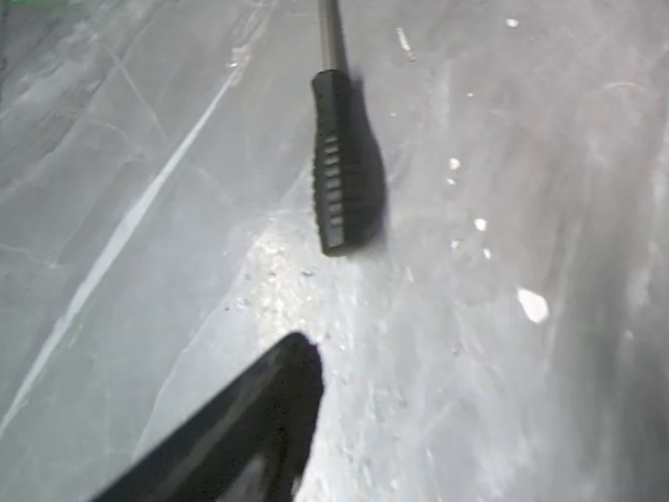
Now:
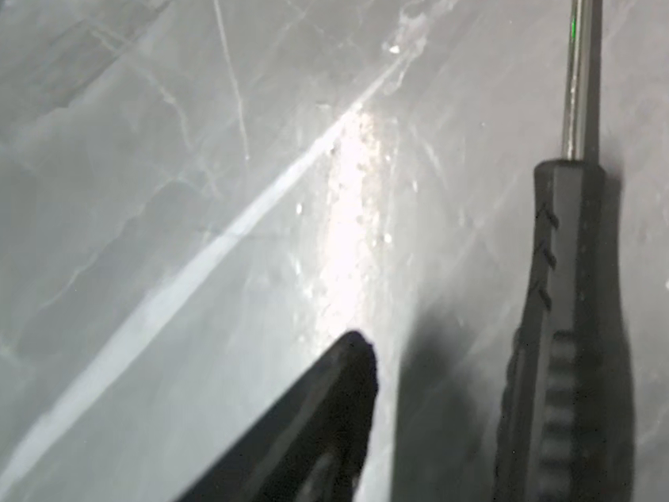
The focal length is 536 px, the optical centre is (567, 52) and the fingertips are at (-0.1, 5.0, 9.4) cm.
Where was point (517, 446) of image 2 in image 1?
[318, 190]
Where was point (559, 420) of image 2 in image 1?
[332, 174]
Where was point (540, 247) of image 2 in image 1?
[318, 110]
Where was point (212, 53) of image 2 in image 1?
[132, 99]
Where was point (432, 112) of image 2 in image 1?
[260, 85]
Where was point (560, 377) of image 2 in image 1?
[332, 150]
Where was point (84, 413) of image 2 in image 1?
[104, 274]
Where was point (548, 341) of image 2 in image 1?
[324, 139]
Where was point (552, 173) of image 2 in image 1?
[317, 78]
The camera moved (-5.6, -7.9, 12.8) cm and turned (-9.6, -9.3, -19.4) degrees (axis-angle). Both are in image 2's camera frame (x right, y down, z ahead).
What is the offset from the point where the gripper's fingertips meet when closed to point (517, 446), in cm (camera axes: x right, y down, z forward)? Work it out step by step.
In image 1: (318, 190)
Lens distortion: small
Without the rotation = (318, 190) rotated by (9.6, 9.3, 19.4) degrees = (405, 24)
Shift in y = 24 - 446 = -422 px
Pixels from centre = 24 - 52 = -28 px
Depth = (focal length * move down - pixels from centre * move ahead) / shift = (536 * (-7.9) - (-28) * 12.8) / (-422) = (-4234.4 - (-358.4)) / (-422) = -3876 / (-422) = 9.2 cm
Right of the camera ~ -0.9 cm
Down from the camera ~ 6.3 cm
From the fingertips = (right, down, depth) - fingertips = (-0.9, 6.3, 9.2) - (-0.1, 5.0, 9.4) = (-0.8, 1.3, -0.2) cm
If I closed now, would that point be between the fingertips? maybe
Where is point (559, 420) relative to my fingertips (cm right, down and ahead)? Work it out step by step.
In image 1: (332, 174)
Lens distortion: small
Without the rotation = (332, 174) rotated by (9.6, 9.3, 19.4) degrees = (420, 15)
Shift in y = 15 - 420 = -405 px
Pixels from centre = 15 - 52 = -37 px
Depth = (focal length * move down - pixels from centre * move ahead) / shift = (536 * (-7.9) - (-37) * 12.8) / (-405) = (-4234.4 - (-473.6)) / (-405) = -3760.8 / (-405) = 9.3 cm
Right of the camera ~ -0.2 cm
Down from the camera ~ 6.0 cm
From the fingertips = (right, down, depth) - fingertips = (-0.2, 6.0, 9.3) - (-0.1, 5.0, 9.4) = (-0.1, 1.0, -0.1) cm
If I closed now, would that point be between the fingertips? yes
